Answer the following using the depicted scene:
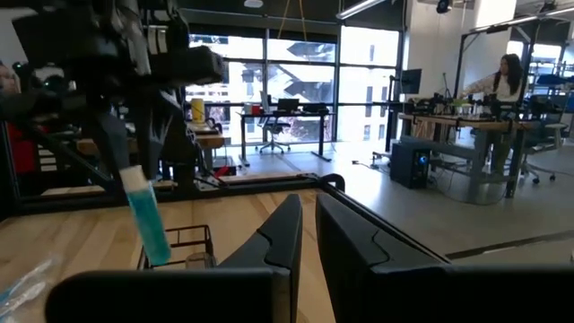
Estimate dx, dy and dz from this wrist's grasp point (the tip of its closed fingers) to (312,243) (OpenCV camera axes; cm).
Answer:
(3.8, 13.3, 41.5)

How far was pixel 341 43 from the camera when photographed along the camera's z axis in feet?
15.88

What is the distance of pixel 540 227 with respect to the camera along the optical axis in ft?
7.95

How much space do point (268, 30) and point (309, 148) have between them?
1976 millimetres

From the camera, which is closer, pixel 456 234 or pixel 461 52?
pixel 456 234

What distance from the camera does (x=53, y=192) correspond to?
0.72 m

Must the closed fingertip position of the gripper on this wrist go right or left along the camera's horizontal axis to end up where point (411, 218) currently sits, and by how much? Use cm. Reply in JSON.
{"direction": "right", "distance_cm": 109.0}

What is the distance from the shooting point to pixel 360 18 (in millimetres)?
4814

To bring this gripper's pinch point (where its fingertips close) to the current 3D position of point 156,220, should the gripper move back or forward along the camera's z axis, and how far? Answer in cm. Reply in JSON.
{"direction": "forward", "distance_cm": 14.2}

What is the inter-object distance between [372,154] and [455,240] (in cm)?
215.0

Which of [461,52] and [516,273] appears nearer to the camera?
[516,273]

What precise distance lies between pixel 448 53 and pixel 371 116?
1.70 m

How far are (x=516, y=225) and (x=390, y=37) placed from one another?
12.043 ft

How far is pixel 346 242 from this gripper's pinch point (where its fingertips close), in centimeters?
3.7

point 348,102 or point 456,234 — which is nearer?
point 456,234

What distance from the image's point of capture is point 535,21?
10.875 ft

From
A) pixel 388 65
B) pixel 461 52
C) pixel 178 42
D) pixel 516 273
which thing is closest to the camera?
pixel 516 273

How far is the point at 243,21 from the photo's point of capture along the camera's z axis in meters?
4.44

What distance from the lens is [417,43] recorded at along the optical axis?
4872 mm

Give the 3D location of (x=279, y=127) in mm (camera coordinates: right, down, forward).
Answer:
(-93, -497, 4689)

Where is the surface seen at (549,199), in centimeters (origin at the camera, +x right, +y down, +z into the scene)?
(276.2, 42.6, 302.2)

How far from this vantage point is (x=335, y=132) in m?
4.99

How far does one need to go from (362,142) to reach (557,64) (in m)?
2.88

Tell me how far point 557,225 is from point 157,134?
333.6 cm

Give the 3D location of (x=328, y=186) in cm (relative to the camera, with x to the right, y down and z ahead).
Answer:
(11.9, 7.4, 79.9)

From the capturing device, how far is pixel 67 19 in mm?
221

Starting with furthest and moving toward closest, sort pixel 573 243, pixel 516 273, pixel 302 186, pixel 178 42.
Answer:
1. pixel 573 243
2. pixel 302 186
3. pixel 178 42
4. pixel 516 273
